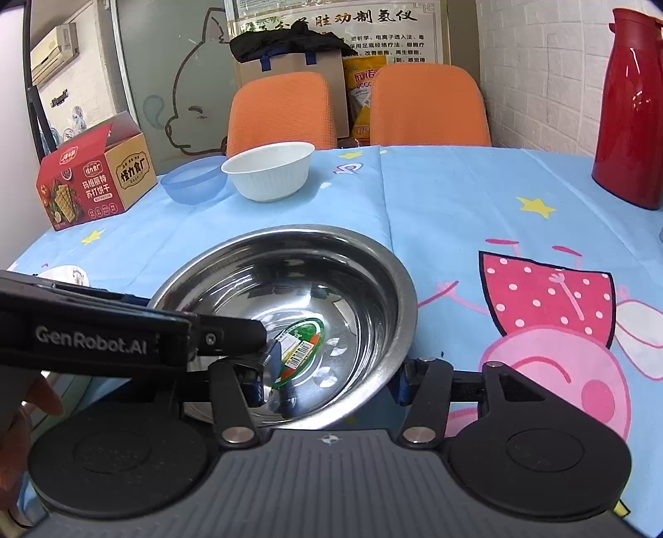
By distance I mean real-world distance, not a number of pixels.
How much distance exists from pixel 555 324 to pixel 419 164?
0.296m

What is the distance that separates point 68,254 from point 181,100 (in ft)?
4.377

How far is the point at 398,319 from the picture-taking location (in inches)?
4.57

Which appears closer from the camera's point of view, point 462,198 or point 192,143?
point 462,198

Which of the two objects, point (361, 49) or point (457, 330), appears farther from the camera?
point (361, 49)

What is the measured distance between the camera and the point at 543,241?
22.7 centimetres

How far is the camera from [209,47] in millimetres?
1108

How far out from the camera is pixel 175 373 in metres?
0.070

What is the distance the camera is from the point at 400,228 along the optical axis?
264mm

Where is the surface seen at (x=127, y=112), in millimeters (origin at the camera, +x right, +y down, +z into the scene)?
(-354, -271, 393)

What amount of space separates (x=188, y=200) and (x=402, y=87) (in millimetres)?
726

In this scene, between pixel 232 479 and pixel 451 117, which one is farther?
pixel 451 117

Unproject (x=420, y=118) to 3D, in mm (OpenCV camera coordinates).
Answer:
(257, -443, 802)

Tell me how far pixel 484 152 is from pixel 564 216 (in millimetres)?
212

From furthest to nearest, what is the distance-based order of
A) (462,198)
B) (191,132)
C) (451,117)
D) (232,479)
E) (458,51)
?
(191,132) > (458,51) > (451,117) > (462,198) > (232,479)

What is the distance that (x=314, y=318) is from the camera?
0.560ft

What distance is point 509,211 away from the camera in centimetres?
27.3

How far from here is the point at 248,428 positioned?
2.29 inches

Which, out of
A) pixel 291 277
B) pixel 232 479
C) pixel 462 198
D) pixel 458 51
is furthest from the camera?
pixel 458 51

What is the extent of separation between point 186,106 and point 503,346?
66.21 inches

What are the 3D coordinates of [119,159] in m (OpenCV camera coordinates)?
(-0.343, -0.177, 0.390)

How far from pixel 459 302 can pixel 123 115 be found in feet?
1.863

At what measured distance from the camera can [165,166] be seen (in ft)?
4.968
